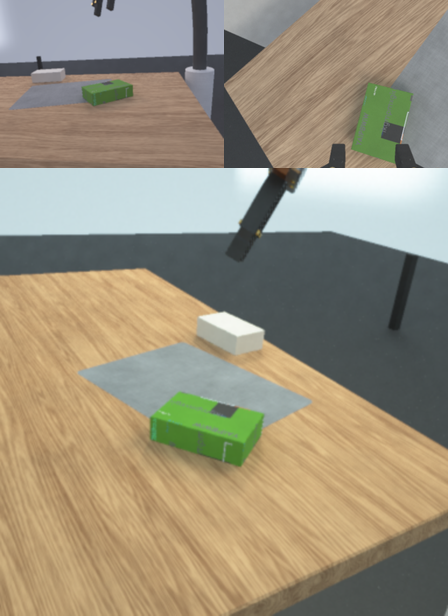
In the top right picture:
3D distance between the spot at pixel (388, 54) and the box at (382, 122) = 12.2 cm.
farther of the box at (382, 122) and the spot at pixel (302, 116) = The spot at pixel (302, 116).
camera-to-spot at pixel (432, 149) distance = 34.7 cm.
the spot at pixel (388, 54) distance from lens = 38.3 cm.
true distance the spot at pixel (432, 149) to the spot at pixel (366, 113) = 12.3 cm.
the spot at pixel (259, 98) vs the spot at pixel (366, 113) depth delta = 9.6 cm.
